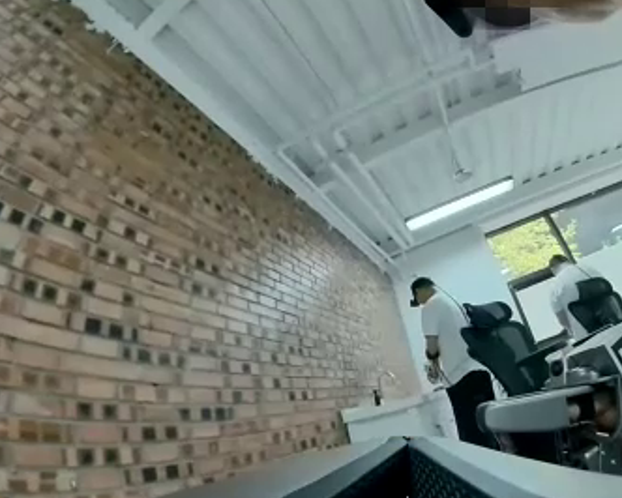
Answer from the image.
Check whether the distance from the camera to the point at <611, 483> is below 0.02 meters. Answer yes or no.
no
Check whether the distance from the camera to the point at <394, 29> is below 3 meters. Answer yes or no.
yes
Check whether the distance from the camera to the point at <225, 81> is below 5 meters. Answer yes or no.
yes
Check whether the distance from the camera to the point at <193, 148> is below 4 meters. Answer yes or no.
yes
